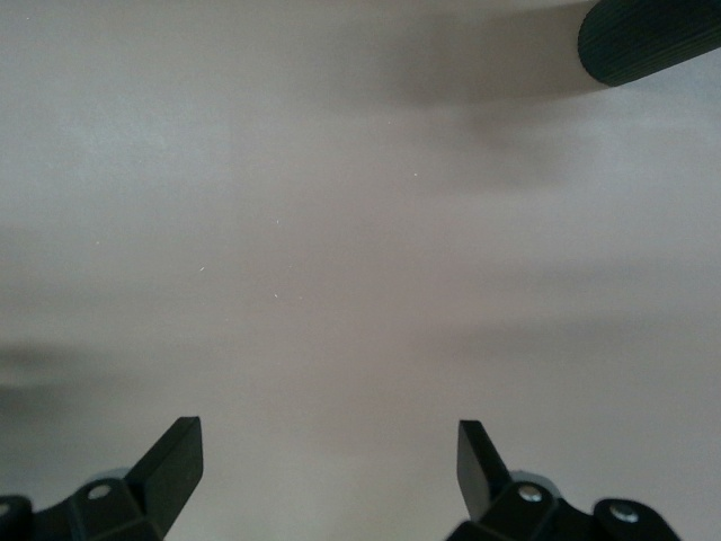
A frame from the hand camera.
Depth-wise, which is further back, pixel (559, 480) or pixel (535, 81)? Answer in a sentence.
Depth comparison of pixel (559, 480) and pixel (535, 81): the farther is pixel (559, 480).

Quick one: depth of pixel (507, 345)? Answer in a sentence.
From where the picture was taken, pixel (507, 345) is about 555mm away.

Pixel (88, 292) to pixel (535, 81), how far? Tell me briefly.
Measured point to point, pixel (88, 292) and pixel (535, 81) are 597mm apart.

Depth to pixel (88, 292), please. Tell me briefly.
The picture puts pixel (88, 292) at a depth of 542mm.

